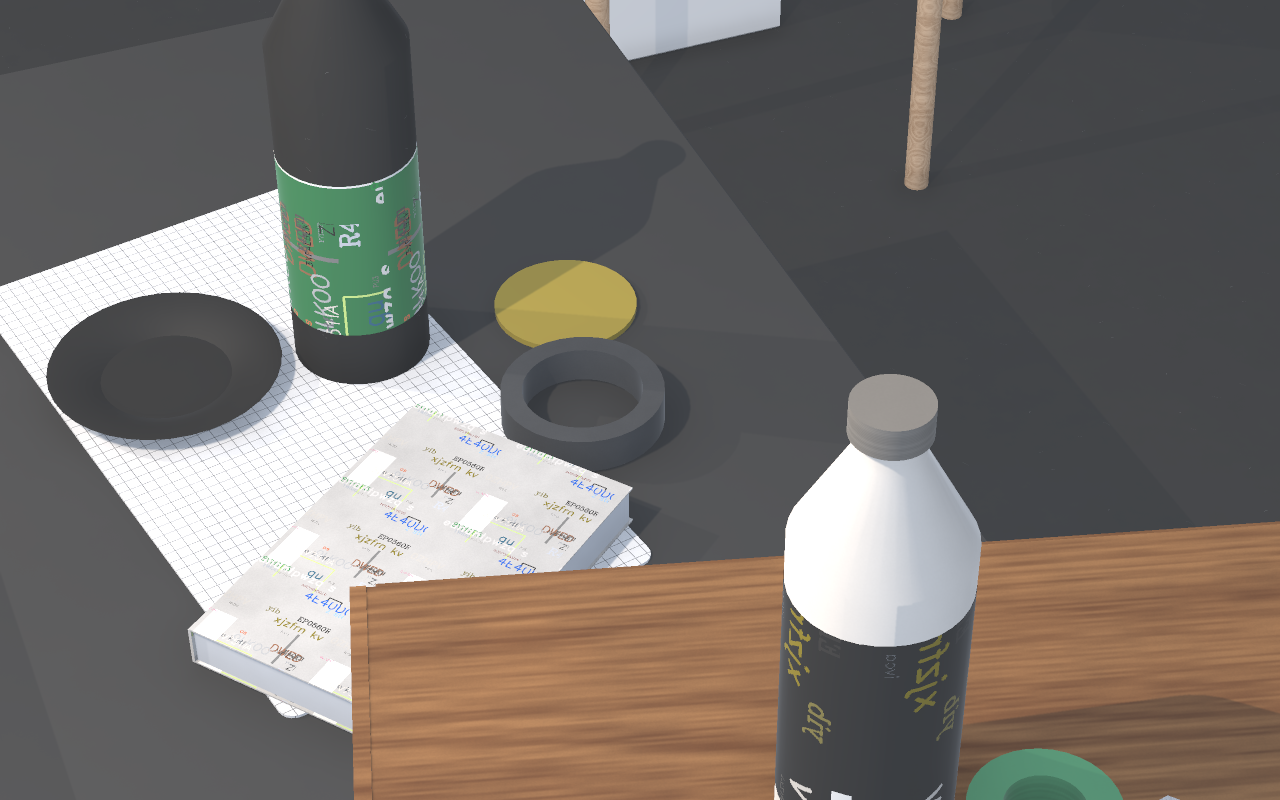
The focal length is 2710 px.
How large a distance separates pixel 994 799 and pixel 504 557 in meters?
0.603

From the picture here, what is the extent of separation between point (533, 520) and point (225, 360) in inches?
10.73

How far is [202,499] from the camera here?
165.4 cm

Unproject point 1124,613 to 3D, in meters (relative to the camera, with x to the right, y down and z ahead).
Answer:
(0.199, 0.088, 1.116)

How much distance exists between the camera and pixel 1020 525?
2.729 metres

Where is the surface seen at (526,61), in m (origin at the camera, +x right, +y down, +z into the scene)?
(-0.085, -0.254, 2.032)

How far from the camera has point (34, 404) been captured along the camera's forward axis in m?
1.727

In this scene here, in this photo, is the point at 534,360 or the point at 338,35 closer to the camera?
the point at 338,35

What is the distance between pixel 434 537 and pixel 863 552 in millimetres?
700

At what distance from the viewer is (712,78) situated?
11.012 ft

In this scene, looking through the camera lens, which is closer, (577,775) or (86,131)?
(577,775)

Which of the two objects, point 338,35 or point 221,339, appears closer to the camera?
point 338,35

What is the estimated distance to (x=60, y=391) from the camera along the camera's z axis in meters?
1.713

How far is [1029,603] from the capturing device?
3.677 ft

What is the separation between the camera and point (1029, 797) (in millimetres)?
1030

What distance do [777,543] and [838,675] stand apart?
678 mm

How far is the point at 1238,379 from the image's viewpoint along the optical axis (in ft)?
9.530
